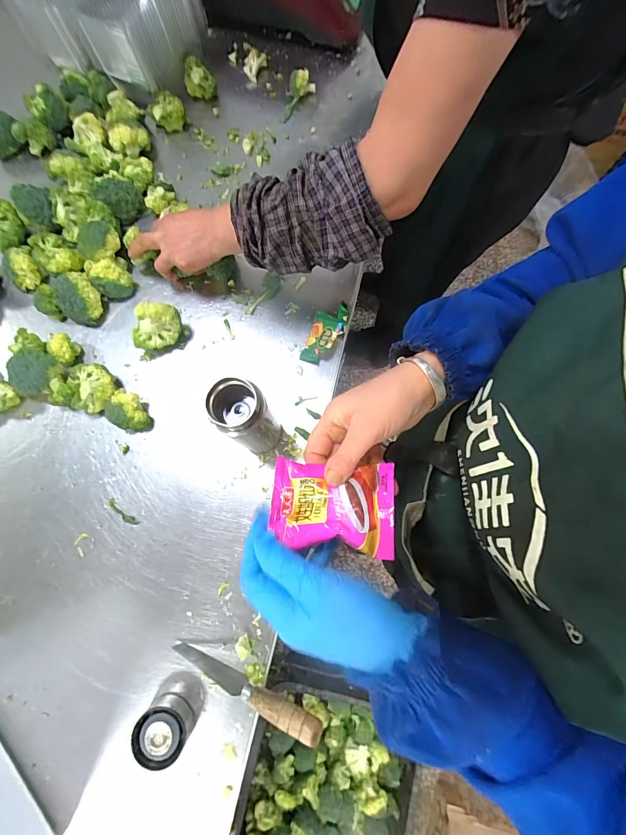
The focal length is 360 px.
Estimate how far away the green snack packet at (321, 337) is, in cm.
54.0
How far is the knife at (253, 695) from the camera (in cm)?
41.6
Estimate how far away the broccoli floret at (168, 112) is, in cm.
61.9
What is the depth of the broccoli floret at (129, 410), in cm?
51.1
